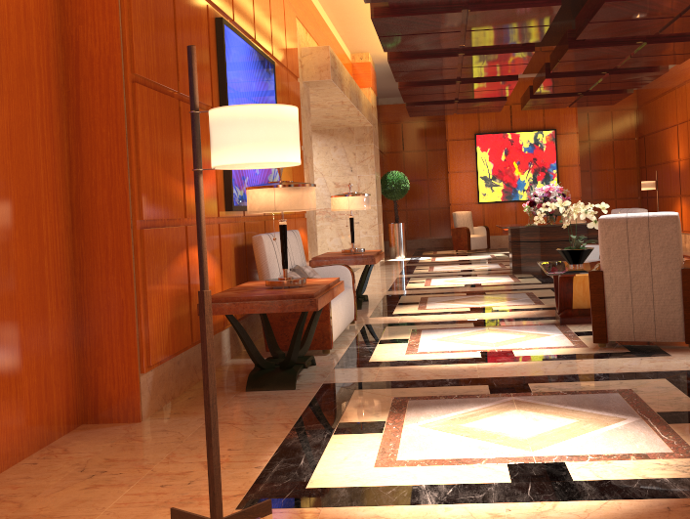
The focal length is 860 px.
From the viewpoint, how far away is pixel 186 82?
18.6 feet

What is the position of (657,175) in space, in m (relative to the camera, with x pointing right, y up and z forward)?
(6.99, 1.87, 19.02)

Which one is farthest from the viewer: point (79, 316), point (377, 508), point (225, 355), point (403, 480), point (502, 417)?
point (225, 355)

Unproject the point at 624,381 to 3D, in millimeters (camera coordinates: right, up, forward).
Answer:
(1637, -715, 5045)

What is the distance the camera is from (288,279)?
5.66 metres

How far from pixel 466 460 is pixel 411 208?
2016 centimetres

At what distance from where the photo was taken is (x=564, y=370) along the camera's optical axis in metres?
5.47

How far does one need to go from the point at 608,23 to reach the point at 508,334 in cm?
542

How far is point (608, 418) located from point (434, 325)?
372cm

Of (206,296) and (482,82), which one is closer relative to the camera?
(206,296)

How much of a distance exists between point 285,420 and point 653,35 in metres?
9.73

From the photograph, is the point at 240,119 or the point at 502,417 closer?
the point at 240,119

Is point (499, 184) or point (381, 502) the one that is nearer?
point (381, 502)

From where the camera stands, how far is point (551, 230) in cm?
1269

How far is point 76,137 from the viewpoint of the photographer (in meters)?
4.71

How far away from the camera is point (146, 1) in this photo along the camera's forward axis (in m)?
4.96

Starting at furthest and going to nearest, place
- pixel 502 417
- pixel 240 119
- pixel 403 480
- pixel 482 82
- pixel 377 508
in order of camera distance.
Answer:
1. pixel 482 82
2. pixel 502 417
3. pixel 403 480
4. pixel 377 508
5. pixel 240 119

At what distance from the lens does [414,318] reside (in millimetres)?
8555

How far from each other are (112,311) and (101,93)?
3.85ft

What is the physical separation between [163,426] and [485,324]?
392cm

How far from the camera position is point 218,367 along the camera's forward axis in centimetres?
634

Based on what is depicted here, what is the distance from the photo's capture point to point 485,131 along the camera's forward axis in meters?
21.2

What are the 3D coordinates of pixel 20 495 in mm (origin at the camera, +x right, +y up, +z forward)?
(-1309, -950, 3605)
